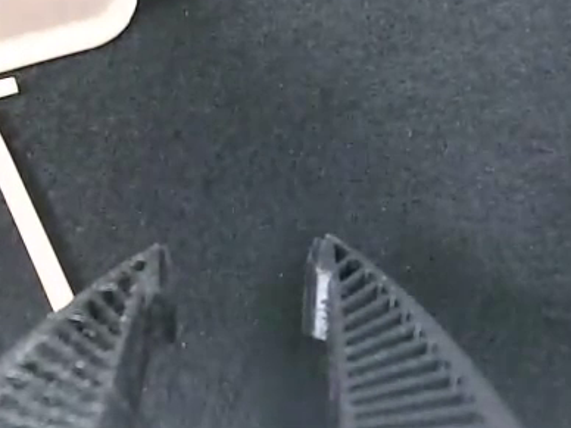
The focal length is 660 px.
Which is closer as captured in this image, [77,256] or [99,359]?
[99,359]

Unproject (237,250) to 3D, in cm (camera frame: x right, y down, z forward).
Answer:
(-1.3, 1.0, 17.6)

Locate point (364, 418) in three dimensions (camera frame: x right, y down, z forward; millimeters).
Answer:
(11, 29, 97)

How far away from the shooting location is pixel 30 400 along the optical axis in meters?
0.095

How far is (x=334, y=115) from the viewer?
0.190 metres

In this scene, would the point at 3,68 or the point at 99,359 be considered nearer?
the point at 99,359

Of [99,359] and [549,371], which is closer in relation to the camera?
[99,359]

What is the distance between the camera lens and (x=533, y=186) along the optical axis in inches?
7.45

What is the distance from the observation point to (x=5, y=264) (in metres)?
0.170

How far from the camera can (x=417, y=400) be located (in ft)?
0.329

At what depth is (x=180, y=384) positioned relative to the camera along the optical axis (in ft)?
0.543

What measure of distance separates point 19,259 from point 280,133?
0.078 meters

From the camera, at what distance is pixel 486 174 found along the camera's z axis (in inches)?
7.44

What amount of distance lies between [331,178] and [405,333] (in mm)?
77

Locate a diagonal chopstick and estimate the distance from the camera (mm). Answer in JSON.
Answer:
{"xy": [24, 196], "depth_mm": 175}

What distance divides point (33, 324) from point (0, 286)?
0.014m

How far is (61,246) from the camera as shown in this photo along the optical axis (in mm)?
172

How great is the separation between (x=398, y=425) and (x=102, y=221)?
0.349 ft
